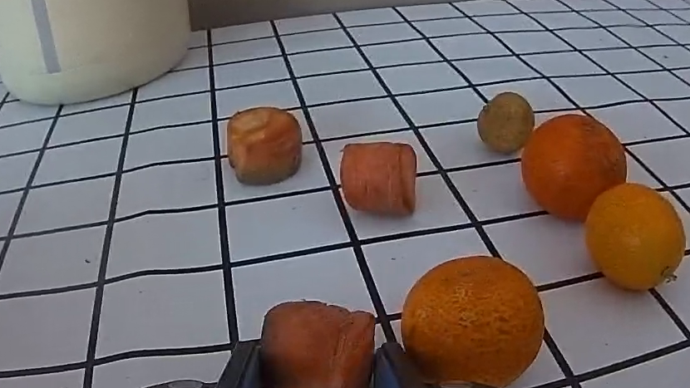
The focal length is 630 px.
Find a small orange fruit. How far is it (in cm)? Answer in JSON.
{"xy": [475, 324], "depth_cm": 15.7}
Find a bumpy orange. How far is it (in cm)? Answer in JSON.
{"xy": [571, 159], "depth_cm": 21.8}
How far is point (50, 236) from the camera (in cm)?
25.0
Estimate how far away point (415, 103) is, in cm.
32.9
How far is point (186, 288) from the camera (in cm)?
21.8
